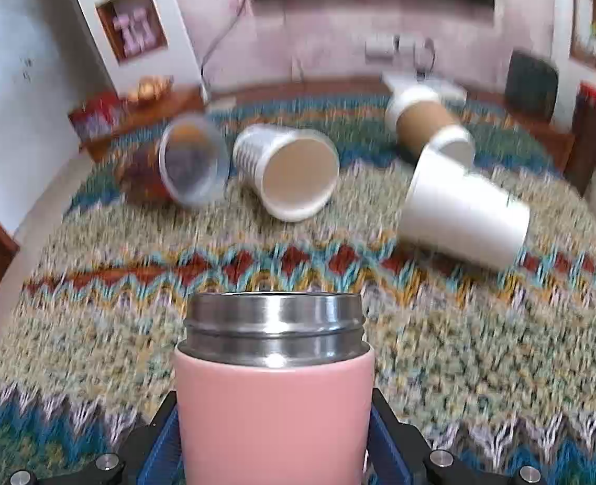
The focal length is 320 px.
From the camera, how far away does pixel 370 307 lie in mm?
207

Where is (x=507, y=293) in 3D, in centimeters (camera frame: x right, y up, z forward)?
(15.4, -2.9, 20.0)

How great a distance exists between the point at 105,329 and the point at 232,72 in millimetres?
1536

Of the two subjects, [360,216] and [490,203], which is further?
[360,216]

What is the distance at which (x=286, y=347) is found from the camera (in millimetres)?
74

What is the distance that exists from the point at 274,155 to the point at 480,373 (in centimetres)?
20.3

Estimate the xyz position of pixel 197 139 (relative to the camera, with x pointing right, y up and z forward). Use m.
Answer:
(-0.099, 0.109, 0.308)

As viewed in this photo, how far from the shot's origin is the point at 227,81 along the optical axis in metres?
1.466

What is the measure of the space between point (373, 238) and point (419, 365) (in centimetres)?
10.6

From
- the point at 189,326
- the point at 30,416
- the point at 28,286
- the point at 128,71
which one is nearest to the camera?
the point at 189,326

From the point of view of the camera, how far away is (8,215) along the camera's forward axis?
151.4 centimetres

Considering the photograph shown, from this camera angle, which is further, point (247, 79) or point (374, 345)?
point (247, 79)

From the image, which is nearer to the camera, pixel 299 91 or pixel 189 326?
pixel 189 326

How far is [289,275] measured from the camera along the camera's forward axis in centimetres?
23.4

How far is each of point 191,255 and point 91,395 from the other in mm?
140

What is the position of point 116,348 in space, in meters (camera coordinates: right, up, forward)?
(-0.138, -0.075, 0.208)

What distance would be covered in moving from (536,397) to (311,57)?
1573 millimetres

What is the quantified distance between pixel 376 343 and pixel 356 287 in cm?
4.4

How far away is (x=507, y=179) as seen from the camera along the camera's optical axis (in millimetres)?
292

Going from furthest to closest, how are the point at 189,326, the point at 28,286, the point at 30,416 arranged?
1. the point at 28,286
2. the point at 30,416
3. the point at 189,326

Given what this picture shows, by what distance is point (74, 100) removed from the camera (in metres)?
2.040

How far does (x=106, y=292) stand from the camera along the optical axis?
0.821 feet

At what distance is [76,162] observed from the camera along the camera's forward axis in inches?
84.53
